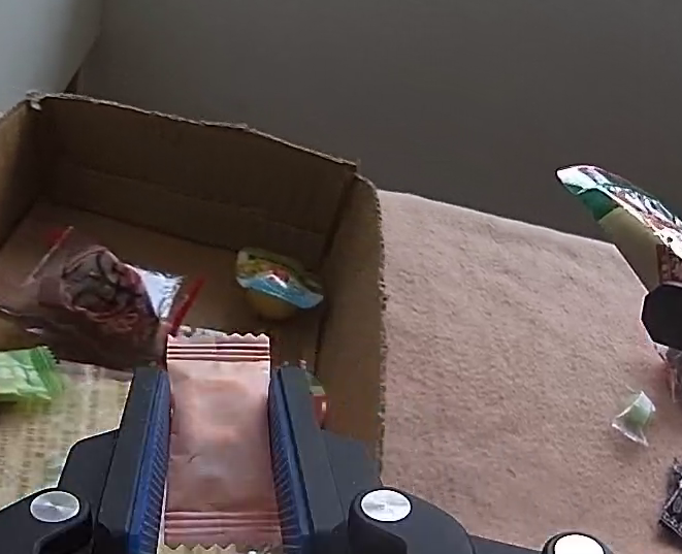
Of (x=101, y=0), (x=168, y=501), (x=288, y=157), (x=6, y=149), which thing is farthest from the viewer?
(x=101, y=0)

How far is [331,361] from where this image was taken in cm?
25.7

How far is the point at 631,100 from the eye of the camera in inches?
33.30

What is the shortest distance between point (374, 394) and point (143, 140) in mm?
164

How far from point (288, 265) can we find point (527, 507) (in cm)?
15.4

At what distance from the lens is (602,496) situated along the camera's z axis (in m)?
0.275

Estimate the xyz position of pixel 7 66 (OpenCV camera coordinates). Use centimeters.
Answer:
(-24.8, -15.8, 41.2)

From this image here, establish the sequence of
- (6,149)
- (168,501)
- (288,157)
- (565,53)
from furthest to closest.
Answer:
(565,53), (288,157), (6,149), (168,501)

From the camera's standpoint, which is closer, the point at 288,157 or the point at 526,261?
the point at 288,157

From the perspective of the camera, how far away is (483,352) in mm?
320

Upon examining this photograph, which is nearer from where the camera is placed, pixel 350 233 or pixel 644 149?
pixel 350 233

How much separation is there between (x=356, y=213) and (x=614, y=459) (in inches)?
7.16

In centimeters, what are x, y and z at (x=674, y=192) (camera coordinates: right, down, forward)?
(57.4, -12.7, 96.9)

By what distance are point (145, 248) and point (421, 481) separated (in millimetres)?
166

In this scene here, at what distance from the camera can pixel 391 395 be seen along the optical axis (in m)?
0.280

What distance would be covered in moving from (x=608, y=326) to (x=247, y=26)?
56.7 cm

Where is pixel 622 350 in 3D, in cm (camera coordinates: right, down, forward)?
(17.3, 4.6, 35.9)

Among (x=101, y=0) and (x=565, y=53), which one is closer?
(x=101, y=0)

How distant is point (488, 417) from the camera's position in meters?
0.290

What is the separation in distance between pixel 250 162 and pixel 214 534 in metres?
0.207

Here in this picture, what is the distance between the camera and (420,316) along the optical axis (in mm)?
324

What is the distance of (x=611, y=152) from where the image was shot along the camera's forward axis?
90.5 centimetres

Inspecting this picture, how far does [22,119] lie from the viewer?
253mm
